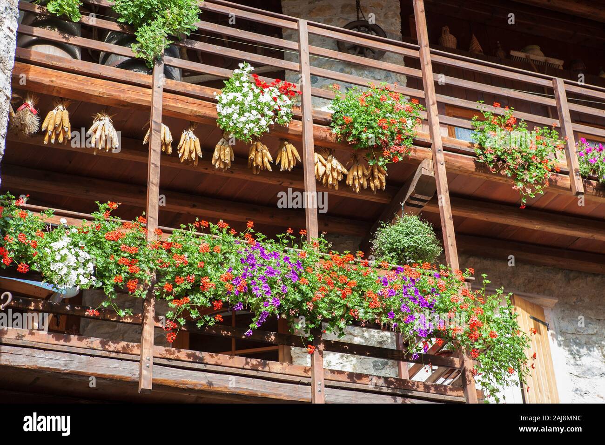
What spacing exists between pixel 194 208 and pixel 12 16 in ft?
12.2

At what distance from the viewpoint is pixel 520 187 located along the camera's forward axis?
9000mm

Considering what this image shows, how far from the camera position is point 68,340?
657cm

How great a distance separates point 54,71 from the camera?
25.4ft

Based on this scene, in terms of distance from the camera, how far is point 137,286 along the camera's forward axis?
6891 millimetres

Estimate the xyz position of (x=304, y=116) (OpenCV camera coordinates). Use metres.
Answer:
(0.02, -1.08, 8.35)

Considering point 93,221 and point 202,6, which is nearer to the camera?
point 93,221

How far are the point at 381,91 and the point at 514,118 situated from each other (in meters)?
1.61

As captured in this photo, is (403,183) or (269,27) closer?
(403,183)

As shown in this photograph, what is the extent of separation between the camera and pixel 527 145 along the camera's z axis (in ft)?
29.8

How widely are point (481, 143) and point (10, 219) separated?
5021 millimetres

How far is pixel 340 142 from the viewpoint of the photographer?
8594 millimetres

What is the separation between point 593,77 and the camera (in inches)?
508

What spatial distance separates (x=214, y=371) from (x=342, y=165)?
332 cm

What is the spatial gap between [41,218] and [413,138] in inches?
156

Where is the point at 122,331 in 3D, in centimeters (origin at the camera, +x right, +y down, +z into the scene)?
(-199, 120, 915)

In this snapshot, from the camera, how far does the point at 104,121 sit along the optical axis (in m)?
7.99

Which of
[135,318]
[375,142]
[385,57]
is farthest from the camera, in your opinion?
[385,57]

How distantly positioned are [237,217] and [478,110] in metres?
3.25

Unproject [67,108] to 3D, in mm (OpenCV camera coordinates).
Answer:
(-2358, -1145, 8281)

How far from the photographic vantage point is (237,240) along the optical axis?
724 cm

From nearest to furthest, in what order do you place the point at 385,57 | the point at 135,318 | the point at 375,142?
1. the point at 135,318
2. the point at 375,142
3. the point at 385,57

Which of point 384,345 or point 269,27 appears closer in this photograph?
point 384,345
